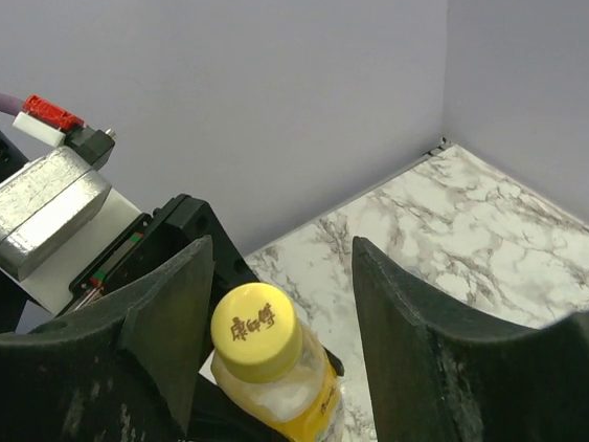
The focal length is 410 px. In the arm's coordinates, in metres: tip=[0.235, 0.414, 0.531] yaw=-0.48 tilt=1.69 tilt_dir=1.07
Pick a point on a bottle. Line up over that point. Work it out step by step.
Bottle: at (269, 366)
Spot straight below the gripper: below the image
Offset right in the image: about -0.008 m
Offset up in the image: about -0.035 m (measured parallel to the ground, though from here the point appears above the landing spot)
Image right, in the arm's axes = (cos(yaw), sin(yaw)) = (cos(-0.48), sin(-0.48)) = (0.887, -0.462)
Image up, in the arm's axes = (-sin(yaw), cos(yaw)) = (0.462, 0.887)
Move = offset right * image right + offset up * image up = -0.008 * (0.887, -0.462) + (-0.035) * (0.462, 0.887) = (-0.023, -0.027) m
Target = tip + move = (0.235, 0.414) + (-0.023, -0.027) = (0.212, 0.387) m
Distance to move = sqrt((-0.023)^2 + (-0.027)^2) = 0.035 m
Lined up before the move (within 0.02 m)? 0.035 >= 0.02, so no
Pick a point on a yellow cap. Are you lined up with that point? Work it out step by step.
Yellow cap: at (255, 327)
Spot straight below the gripper: below the image
Offset right in the image: about -0.011 m
Offset up in the image: about -0.025 m (measured parallel to the ground, though from here the point appears above the landing spot)
Image right, in the arm's axes = (cos(yaw), sin(yaw)) = (cos(-0.48), sin(-0.48)) = (0.887, -0.462)
Image up, in the arm's axes = (-sin(yaw), cos(yaw)) = (0.462, 0.887)
Move = offset right * image right + offset up * image up = -0.011 * (0.887, -0.462) + (-0.025) * (0.462, 0.887) = (-0.021, -0.017) m
Target = tip + move = (0.235, 0.414) + (-0.021, -0.017) = (0.214, 0.397) m
Distance to move = sqrt((-0.021)^2 + (-0.017)^2) = 0.027 m
Lined up (within 0.02 m)? 0.027 >= 0.02, so no
